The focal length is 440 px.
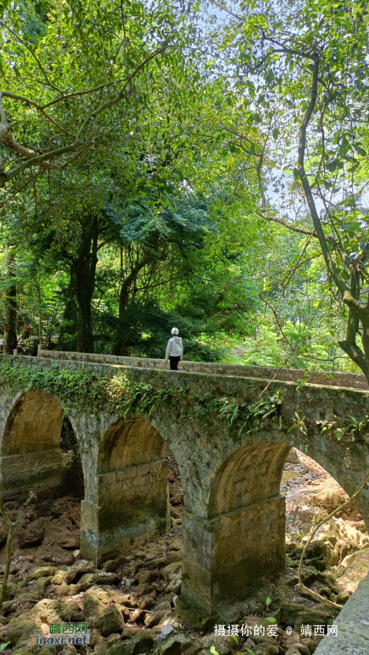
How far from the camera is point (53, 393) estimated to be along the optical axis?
9992 millimetres

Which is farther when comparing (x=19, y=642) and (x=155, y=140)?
(x=155, y=140)

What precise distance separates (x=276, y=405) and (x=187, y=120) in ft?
18.8

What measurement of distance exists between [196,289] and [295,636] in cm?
954

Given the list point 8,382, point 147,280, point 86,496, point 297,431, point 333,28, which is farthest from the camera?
point 147,280

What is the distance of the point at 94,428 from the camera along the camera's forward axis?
861 cm

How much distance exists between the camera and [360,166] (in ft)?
16.7

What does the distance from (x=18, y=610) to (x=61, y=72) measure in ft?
31.2

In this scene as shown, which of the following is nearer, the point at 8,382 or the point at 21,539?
the point at 21,539

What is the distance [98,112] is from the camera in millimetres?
5207

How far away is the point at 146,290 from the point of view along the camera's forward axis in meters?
15.3

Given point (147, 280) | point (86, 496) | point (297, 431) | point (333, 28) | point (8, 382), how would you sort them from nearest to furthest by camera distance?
point (333, 28) → point (297, 431) → point (86, 496) → point (8, 382) → point (147, 280)

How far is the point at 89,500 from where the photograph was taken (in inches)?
348

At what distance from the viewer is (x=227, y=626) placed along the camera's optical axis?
6.16 metres

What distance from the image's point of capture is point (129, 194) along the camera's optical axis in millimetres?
8711

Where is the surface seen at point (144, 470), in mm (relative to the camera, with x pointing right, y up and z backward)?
(-857, -3058, -9359)

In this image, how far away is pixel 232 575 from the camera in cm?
662

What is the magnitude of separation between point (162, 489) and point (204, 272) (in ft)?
22.4

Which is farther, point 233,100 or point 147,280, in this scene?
point 147,280

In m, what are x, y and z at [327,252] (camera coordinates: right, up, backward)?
(0.98, 0.52, -3.02)

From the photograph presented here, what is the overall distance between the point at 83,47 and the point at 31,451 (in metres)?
10.3

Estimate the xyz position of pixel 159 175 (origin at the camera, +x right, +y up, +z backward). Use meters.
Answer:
(-0.41, 2.55, -7.32)

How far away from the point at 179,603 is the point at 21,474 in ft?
22.7
